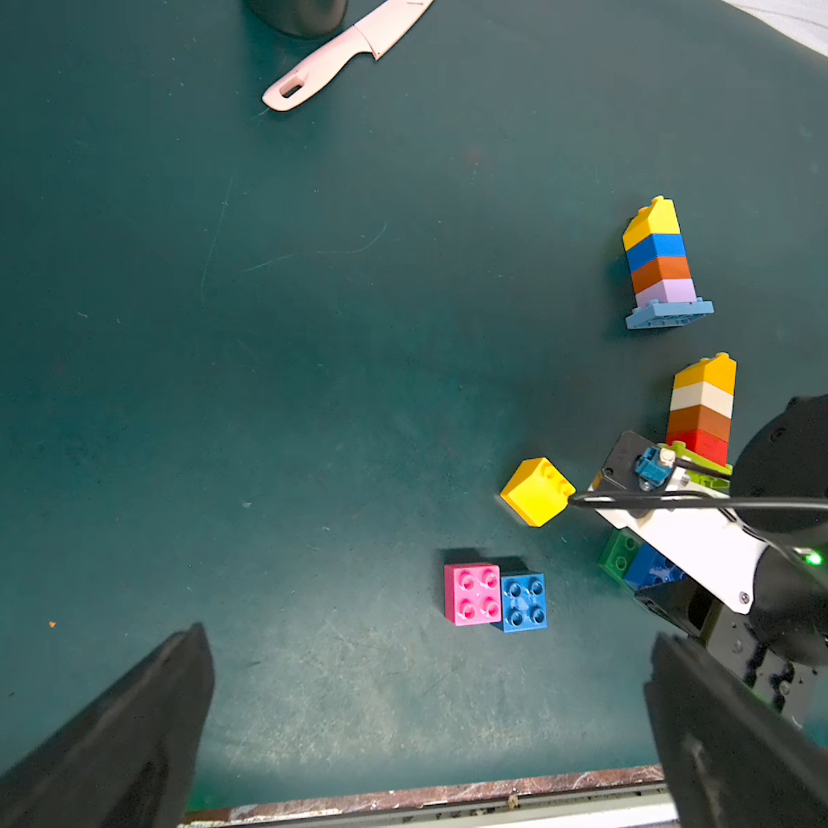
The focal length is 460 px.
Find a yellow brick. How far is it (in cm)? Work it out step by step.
Location: (537, 493)
Opposite edges: (516, 512), (558, 471)
Apparent span = √((558 - 516)² + (512 - 471)²) = 59 px
Real span ≈ 3.8 cm
Depth = focal length · real span / apparent span = 460 · 3.8 / 59 = 29.6 cm
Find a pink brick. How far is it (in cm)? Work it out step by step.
Location: (472, 584)
Opposite edges: (445, 595), (500, 594)
Apparent span = √((500 - 445)² + (595 - 594)²) = 55 px
Real span ≈ 3.6 cm
Depth = focal length · real span / apparent span = 460 · 3.6 / 55 = 30.1 cm
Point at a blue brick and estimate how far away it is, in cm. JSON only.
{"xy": [523, 588], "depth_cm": 30.5}
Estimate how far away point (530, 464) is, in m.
0.315
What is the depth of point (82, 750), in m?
0.066
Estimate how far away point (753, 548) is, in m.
0.233
